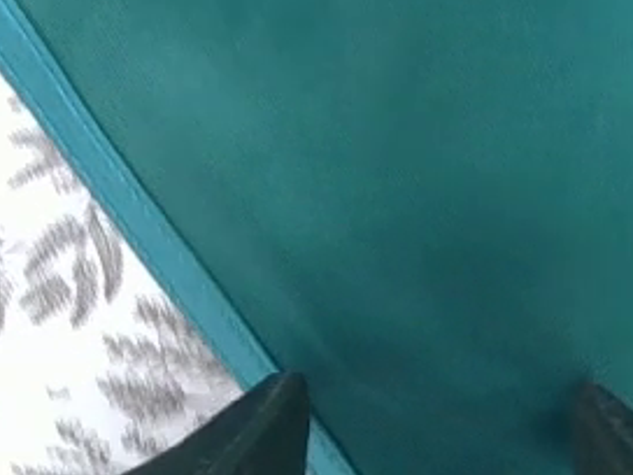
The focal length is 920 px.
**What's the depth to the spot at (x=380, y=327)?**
148 millimetres

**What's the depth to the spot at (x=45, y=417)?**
175 millimetres

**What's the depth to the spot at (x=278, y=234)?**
144 millimetres

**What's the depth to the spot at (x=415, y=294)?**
144 millimetres

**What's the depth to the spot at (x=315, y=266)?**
146 millimetres

